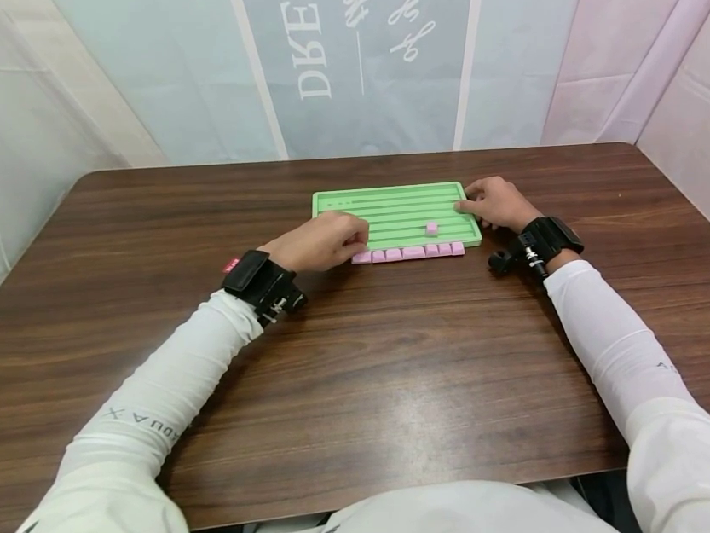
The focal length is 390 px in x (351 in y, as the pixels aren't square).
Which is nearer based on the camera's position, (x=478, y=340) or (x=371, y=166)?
(x=478, y=340)

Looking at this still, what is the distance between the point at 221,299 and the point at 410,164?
17.31 inches

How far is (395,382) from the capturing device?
418 millimetres

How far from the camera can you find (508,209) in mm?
500

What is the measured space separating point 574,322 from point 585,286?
4.5cm

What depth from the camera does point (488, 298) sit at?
0.479 m

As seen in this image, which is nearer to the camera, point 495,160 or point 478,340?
point 478,340

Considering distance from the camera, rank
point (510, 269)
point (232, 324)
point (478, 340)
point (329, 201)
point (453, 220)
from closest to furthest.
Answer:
point (232, 324)
point (478, 340)
point (510, 269)
point (453, 220)
point (329, 201)

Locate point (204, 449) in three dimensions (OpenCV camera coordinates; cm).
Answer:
(-13.9, 19.1, 39.6)

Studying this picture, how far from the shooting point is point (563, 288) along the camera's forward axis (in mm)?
410

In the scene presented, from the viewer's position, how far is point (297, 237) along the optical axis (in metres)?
0.449

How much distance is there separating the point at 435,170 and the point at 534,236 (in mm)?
274

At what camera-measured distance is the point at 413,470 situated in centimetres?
35.3

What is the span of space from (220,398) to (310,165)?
465mm

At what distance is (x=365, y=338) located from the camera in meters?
0.459

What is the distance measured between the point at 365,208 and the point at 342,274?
0.440 ft

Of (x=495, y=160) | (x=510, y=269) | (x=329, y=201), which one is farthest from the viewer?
(x=495, y=160)

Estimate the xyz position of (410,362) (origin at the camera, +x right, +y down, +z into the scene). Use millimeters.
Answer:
(62, 118, 431)

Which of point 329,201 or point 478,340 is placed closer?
point 478,340

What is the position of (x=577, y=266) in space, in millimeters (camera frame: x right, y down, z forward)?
(253, -1, 414)

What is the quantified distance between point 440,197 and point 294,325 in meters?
0.306

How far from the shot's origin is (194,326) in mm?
400

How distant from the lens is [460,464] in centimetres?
35.1
